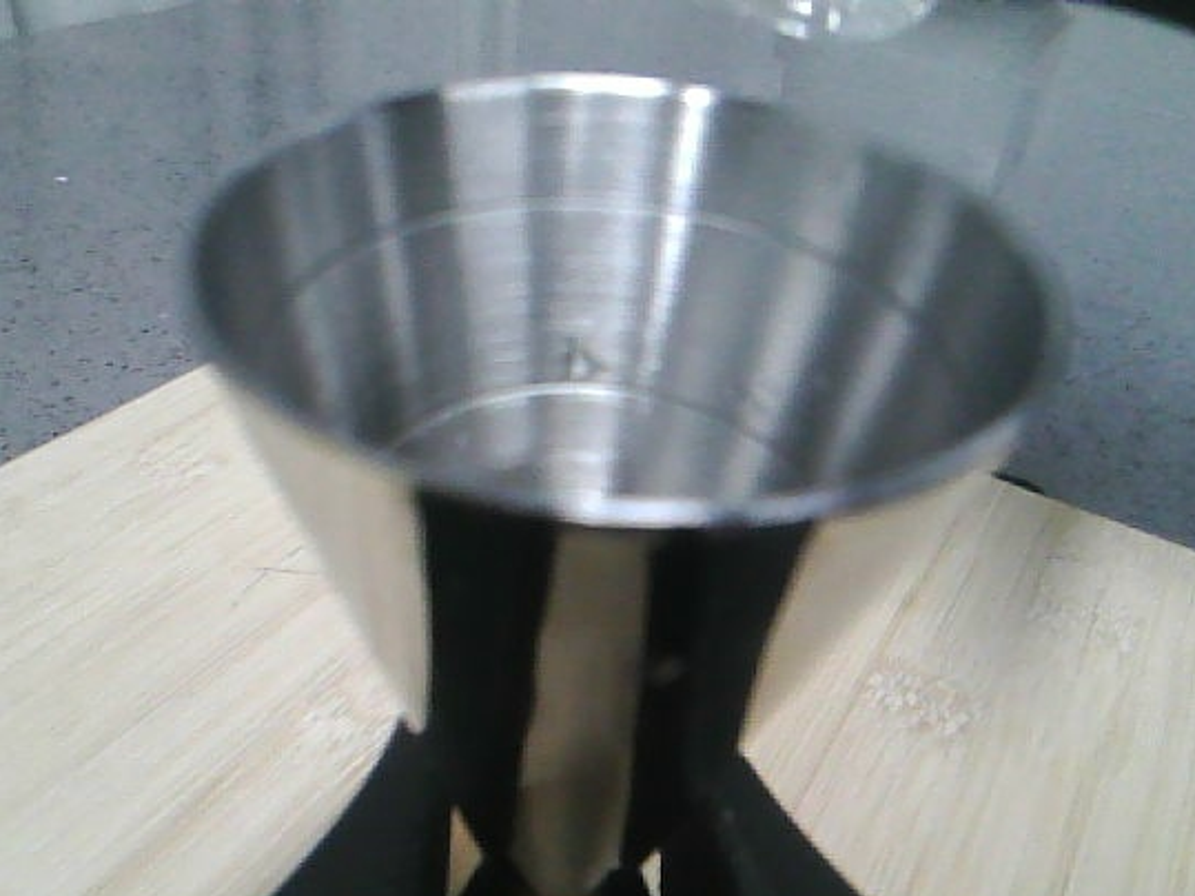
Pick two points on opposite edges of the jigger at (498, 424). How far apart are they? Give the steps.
Physical span: about 4.9 cm
Opposite edges: (200, 239), (837, 635)
Apparent span = sqrt((837 - 200)^2 + (635 - 239)^2) = 750 px
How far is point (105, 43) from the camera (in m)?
0.546
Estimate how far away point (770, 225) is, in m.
0.097
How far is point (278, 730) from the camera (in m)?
0.189
